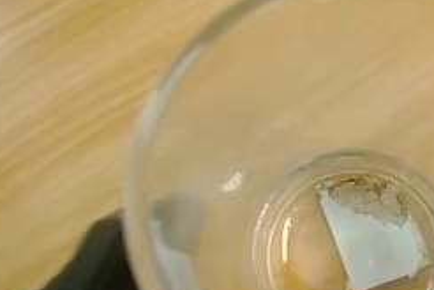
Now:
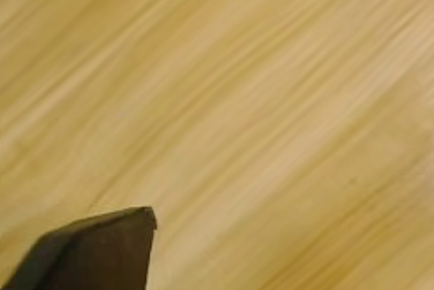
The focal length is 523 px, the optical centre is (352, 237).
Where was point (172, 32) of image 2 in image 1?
[61, 45]
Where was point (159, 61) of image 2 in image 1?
[35, 78]
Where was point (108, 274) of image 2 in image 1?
on the gripper
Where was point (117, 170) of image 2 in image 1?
out of view
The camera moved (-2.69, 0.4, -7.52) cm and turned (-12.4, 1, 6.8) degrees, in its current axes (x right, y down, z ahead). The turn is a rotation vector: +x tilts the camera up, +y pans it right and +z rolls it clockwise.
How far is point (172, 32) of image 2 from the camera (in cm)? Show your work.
Same point in image 1: (61, 45)
Lens distortion: small
Without the rotation = (61, 45) rotated by (12.4, -1, -6.8) degrees = (-13, -57)
Disparity in x = -13 − 172 = -185 px
Pixels from centre = -13 − 352 = -365 px
Depth = (focal length × move right − pixels from centre × move ahead) ÷ disparity = (523 × (-2.69) − (-365) × (-7.52)) ÷ (-185) = (-1406.87 − 2744.8) ÷ (-185) = -4151.67 ÷ (-185) = 22.4 cm
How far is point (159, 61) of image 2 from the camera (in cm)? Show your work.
Same point in image 1: (35, 78)
Lens distortion: small
Without the rotation = (35, 78) rotated by (12.4, -1, -6.8) degrees = (-32, -14)
Disparity in x = -32 − 159 = -191 px
Pixels from centre = -32 − 352 = -384 px
Depth = (focal length × move right − pixels from centre × move ahead) ÷ disparity = (523 × (-2.69) − (-384) × (-7.52)) ÷ (-191) = (-1406.87 − 2887.68) ÷ (-191) = -4294.55 ÷ (-191) = 22.5 cm
